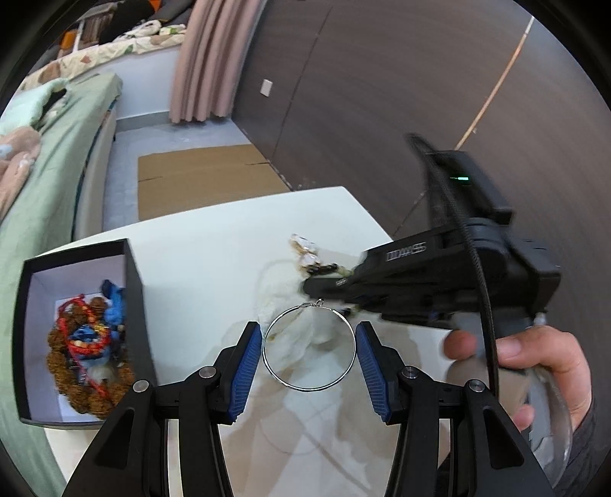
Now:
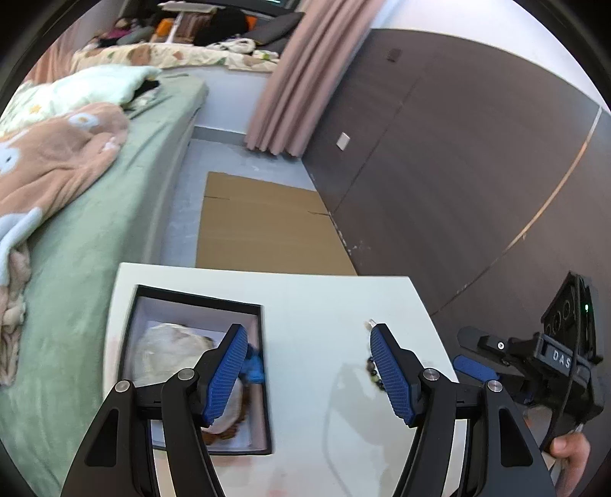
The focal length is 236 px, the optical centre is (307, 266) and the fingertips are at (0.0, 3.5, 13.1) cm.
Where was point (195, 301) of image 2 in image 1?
[70, 258]
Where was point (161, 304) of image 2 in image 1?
[52, 275]
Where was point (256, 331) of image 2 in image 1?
[123, 268]
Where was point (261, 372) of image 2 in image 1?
[121, 310]
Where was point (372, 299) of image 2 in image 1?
[300, 213]
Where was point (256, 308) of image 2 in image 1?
[120, 243]
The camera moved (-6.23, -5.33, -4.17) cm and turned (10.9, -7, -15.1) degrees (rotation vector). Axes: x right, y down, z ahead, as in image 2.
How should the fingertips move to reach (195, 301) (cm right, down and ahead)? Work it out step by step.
Same point in image 1: (70, 258)
Lens distortion: too large to triangulate
Estimated depth: about 16.5 cm
Right of the camera: about -8.6 cm
Down from the camera: about 2.7 cm
Offset = (right, down, depth) - fingertips = (-8.6, 2.7, 16.5) - (0.0, 3.5, 13.1) = (-8.6, -0.8, 3.4) cm
Is that point where the fingertips would close? no
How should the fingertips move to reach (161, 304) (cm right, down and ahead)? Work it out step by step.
Same point in image 1: (52, 275)
Lens distortion: too large to triangulate
Estimated depth: about 15.7 cm
Right of the camera: about -11.4 cm
Down from the camera: about 3.0 cm
Offset = (right, down, depth) - fingertips = (-11.4, 3.0, 15.7) - (0.0, 3.5, 13.1) = (-11.4, -0.5, 2.6) cm
Is that point where the fingertips would close? no
